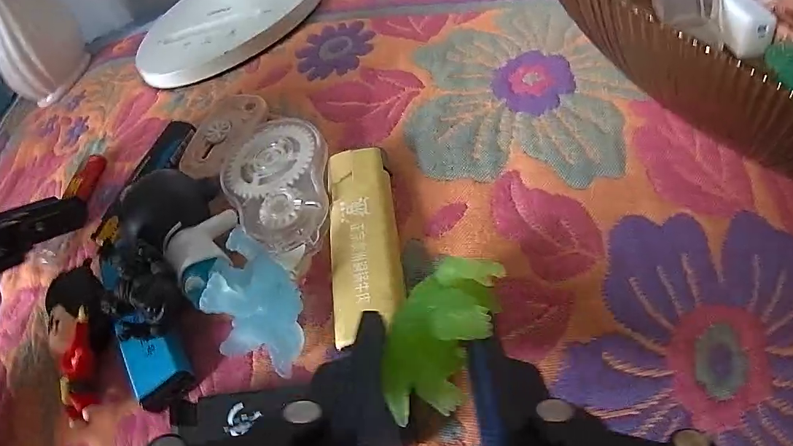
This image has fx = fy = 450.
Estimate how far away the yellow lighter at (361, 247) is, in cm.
15.7
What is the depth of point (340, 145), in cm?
19.6
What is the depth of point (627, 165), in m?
0.16
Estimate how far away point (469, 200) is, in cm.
16.6
